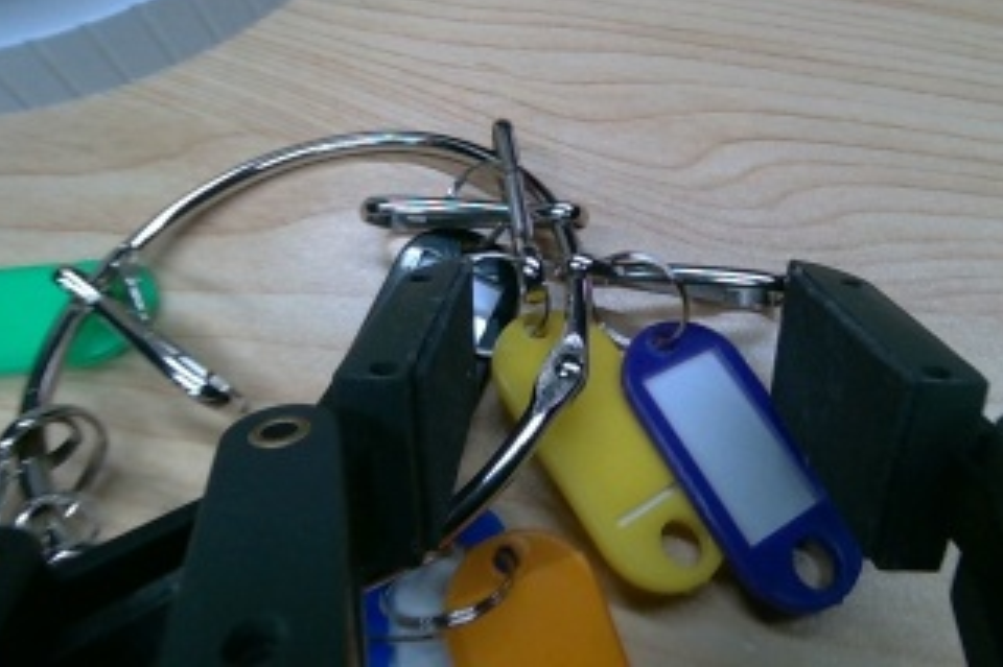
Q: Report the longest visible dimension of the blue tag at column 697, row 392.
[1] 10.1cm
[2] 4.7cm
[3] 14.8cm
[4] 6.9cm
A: [2] 4.7cm
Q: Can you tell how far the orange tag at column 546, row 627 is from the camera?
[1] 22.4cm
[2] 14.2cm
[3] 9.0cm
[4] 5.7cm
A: [3] 9.0cm
